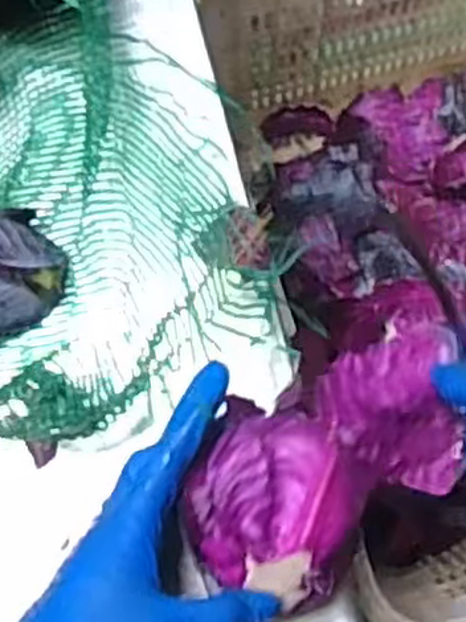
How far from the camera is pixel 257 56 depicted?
93.1 cm

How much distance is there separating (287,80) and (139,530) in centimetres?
66.0

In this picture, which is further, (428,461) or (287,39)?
(287,39)

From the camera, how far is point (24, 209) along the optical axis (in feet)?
1.774

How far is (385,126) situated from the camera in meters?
1.033

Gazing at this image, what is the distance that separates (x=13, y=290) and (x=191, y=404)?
0.140 meters

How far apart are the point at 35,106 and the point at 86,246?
0.101 m

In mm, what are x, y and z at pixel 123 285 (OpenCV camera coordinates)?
(-62, -15, 522)

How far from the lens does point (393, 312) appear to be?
868 mm

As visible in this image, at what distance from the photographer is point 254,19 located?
85.2 centimetres

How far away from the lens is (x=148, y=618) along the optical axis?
0.409 meters

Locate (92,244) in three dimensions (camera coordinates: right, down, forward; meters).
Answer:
(-0.081, -0.039, 0.531)

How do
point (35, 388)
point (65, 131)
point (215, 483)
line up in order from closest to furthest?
point (215, 483), point (35, 388), point (65, 131)

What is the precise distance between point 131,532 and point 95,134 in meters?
0.225

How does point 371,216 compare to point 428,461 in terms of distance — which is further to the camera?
point 371,216

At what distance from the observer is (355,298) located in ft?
2.881

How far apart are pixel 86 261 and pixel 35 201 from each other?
0.053m

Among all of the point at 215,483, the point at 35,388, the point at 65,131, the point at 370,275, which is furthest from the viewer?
the point at 370,275

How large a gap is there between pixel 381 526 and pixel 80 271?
1.521ft

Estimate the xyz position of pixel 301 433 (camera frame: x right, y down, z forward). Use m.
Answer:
(0.034, 0.061, 0.449)

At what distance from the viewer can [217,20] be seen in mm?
822

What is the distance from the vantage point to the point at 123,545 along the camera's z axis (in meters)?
0.421
